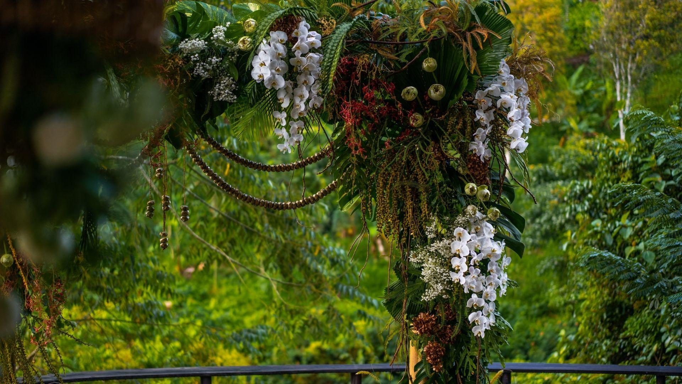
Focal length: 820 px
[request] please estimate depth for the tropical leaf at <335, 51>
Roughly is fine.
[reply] 356cm
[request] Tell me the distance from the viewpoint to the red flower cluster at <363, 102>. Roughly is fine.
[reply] 370cm
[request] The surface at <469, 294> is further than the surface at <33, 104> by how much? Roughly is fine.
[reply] 182cm
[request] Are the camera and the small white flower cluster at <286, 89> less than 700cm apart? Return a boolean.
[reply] true
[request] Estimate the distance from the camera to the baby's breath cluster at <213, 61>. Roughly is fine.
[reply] 375cm
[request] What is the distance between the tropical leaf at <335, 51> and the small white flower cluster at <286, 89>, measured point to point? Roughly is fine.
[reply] 34cm
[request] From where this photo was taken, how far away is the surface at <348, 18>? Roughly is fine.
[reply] 372cm
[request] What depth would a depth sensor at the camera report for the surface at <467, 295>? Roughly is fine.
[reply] 372cm
